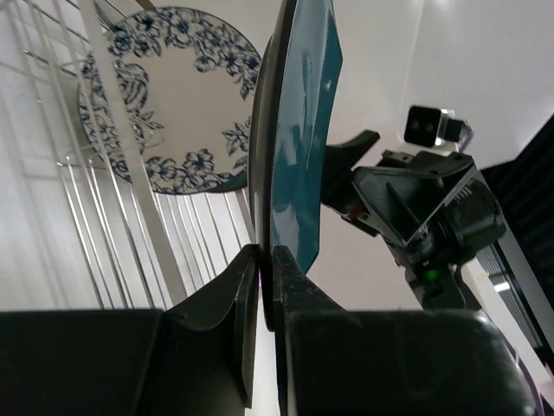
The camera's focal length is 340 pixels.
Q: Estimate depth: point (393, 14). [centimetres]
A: 67.6
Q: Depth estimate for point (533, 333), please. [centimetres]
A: 338.4
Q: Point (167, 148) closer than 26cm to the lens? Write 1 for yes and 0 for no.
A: 0
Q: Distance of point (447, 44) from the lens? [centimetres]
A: 79.7
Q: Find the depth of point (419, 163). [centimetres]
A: 31.5
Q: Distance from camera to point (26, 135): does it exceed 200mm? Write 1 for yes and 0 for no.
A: 1
